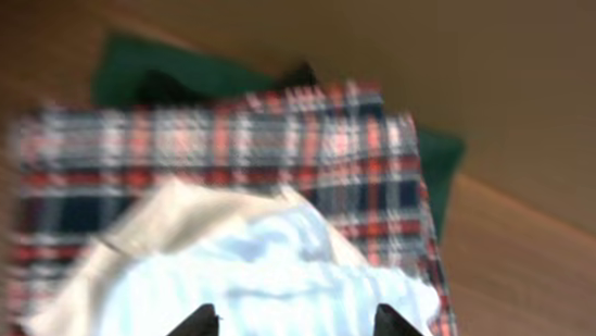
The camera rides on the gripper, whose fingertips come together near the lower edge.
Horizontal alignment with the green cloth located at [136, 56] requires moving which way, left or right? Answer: Left
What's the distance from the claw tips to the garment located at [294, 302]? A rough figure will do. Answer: 2 in
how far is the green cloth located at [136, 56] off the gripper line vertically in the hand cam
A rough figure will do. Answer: Up: 2 in
